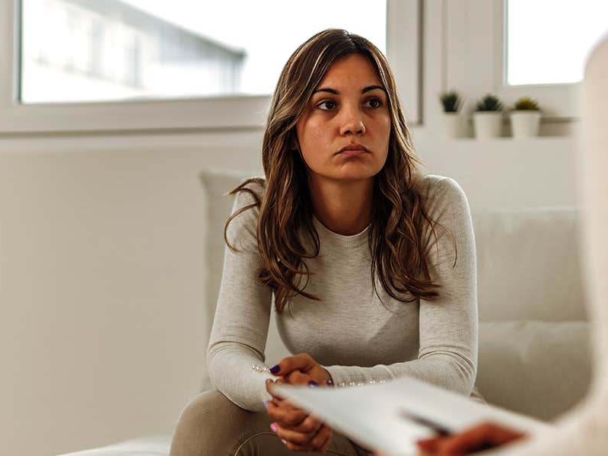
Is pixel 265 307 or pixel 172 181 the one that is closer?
pixel 265 307

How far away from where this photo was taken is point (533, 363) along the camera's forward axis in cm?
167

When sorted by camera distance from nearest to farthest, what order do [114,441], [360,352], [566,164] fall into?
[360,352], [566,164], [114,441]

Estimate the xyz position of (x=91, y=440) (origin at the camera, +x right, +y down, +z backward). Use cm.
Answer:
(-58, 58, -249)

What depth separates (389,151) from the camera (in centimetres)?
165

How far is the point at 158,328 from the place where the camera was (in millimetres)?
2446

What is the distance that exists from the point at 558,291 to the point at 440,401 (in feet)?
3.29

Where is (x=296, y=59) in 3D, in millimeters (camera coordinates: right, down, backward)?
(-13, -290, -1595)

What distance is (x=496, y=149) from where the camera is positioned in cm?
213

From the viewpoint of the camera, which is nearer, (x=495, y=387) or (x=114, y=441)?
(x=495, y=387)

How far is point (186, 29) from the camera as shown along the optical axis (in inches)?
102

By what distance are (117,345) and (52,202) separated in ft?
1.45

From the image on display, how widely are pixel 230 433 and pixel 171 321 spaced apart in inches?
43.6

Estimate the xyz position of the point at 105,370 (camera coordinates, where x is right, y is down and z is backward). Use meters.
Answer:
(-0.54, 0.39, -2.48)

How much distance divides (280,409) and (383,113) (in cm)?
57

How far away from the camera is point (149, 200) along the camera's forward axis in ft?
8.09

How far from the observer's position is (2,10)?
105 inches

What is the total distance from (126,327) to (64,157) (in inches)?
19.8

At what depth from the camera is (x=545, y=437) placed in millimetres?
614

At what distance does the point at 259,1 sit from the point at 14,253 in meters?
0.98

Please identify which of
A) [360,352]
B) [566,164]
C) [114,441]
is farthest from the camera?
[114,441]

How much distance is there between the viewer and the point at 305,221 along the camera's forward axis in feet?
5.43

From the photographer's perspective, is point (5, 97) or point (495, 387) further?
point (5, 97)
